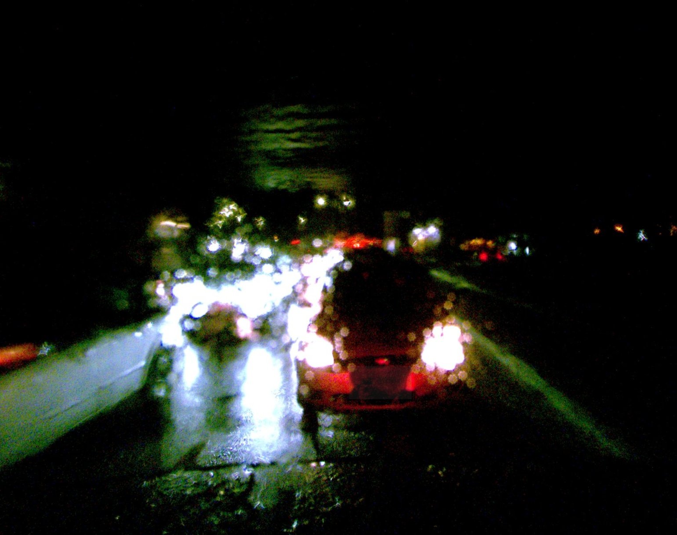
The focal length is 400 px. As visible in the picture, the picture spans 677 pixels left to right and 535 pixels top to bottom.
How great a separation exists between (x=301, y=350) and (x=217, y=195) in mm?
22196

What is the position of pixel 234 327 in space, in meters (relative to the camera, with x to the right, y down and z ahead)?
(-2.08, 1.20, 8.56)

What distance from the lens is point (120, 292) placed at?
4482 mm

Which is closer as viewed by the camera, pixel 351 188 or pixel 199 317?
pixel 199 317

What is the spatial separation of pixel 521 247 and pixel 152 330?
60.7 metres

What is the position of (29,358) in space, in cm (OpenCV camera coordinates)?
(-194, 57, 282)

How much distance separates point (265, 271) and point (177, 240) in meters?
17.1

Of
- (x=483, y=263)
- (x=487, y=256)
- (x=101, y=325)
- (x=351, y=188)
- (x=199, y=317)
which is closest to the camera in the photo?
(x=101, y=325)

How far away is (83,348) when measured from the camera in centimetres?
366

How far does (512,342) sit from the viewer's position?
6180 mm

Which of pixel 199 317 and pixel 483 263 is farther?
pixel 483 263

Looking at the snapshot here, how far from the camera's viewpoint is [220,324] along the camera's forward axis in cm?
852

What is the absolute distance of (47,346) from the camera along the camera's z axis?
3201mm

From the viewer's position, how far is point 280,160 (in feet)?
50.5

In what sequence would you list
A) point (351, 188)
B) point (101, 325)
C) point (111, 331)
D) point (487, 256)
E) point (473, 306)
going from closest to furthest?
point (111, 331) → point (101, 325) → point (473, 306) → point (351, 188) → point (487, 256)

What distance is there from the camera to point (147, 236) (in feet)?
73.0

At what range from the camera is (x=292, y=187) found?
72.3 feet

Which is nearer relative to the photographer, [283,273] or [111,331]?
[111,331]

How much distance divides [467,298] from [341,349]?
28.3 ft

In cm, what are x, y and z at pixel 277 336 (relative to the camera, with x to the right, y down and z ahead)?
(-121, 140, 848)

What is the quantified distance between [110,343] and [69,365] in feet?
2.01

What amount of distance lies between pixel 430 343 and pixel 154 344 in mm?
2880

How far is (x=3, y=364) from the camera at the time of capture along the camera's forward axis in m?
3.01
